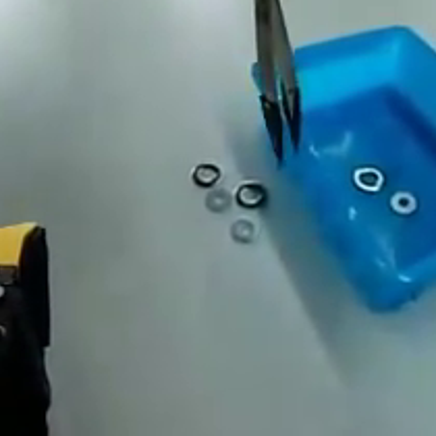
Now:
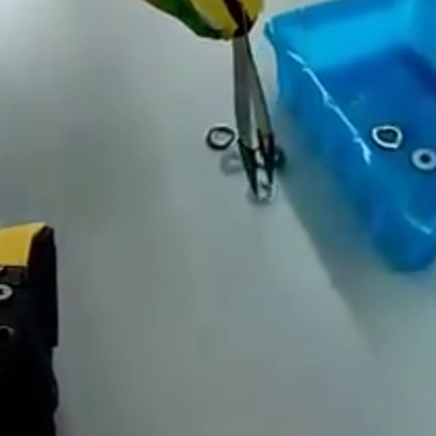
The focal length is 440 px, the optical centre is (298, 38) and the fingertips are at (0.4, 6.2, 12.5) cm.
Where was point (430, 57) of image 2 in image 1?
[414, 99]
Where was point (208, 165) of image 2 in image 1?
[194, 200]
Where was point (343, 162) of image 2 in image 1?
[324, 205]
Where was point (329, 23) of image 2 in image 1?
[317, 64]
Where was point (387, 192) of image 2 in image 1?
[365, 235]
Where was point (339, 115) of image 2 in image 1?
[322, 157]
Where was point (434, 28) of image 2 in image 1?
[419, 71]
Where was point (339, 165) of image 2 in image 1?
[320, 207]
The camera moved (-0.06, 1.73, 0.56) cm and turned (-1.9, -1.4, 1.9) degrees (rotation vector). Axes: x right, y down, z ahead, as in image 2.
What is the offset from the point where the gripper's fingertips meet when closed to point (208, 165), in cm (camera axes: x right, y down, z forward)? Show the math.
Match in image 1: (194, 200)
Lens distortion: too large to triangulate
Depth ≈ 24.3 cm
Right of the camera ≈ -5.2 cm
Down from the camera ≈ 7.3 cm
Offset = (right, down, depth) - fingertips = (-5.2, 7.3, 24.3) - (0.4, 6.2, 12.5) = (-5.6, 1.1, 11.8) cm
Would closing now pinch that exact spot? no
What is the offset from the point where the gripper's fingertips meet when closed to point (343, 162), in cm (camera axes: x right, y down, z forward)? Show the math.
Match in image 1: (324, 205)
Lens distortion: too large to triangulate
Depth ≈ 21.3 cm
Right of the camera ≈ 2.3 cm
Down from the camera ≈ 6.2 cm
Offset = (right, down, depth) - fingertips = (2.3, 6.2, 21.3) - (0.4, 6.2, 12.5) = (1.9, 0.0, 8.8) cm
Would closing now pinch that exact spot? no
